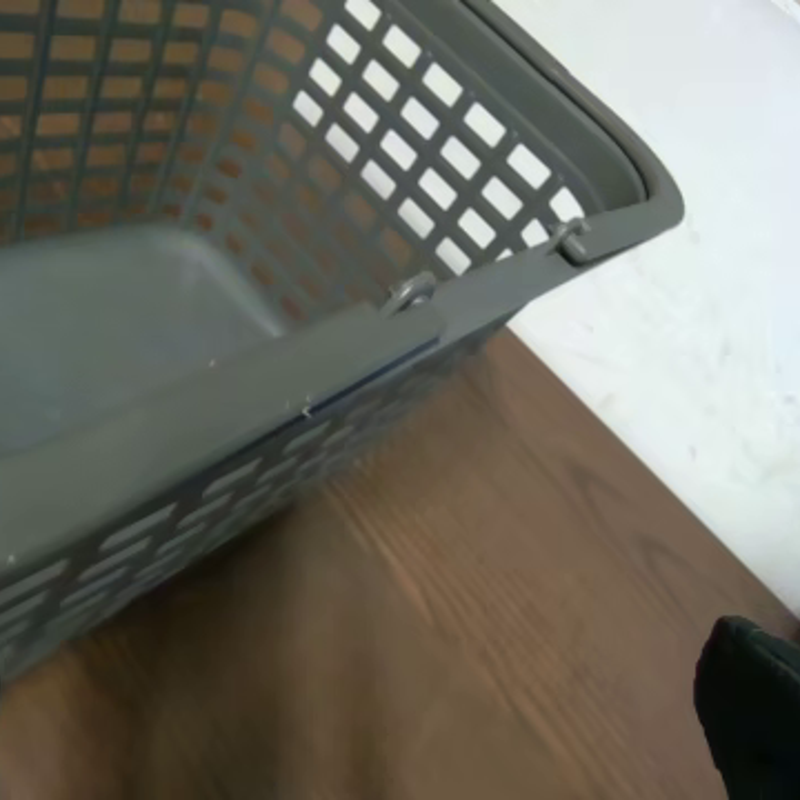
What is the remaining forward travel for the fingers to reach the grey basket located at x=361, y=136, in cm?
40.0 cm.
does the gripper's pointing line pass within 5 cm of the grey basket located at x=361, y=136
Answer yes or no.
Yes.
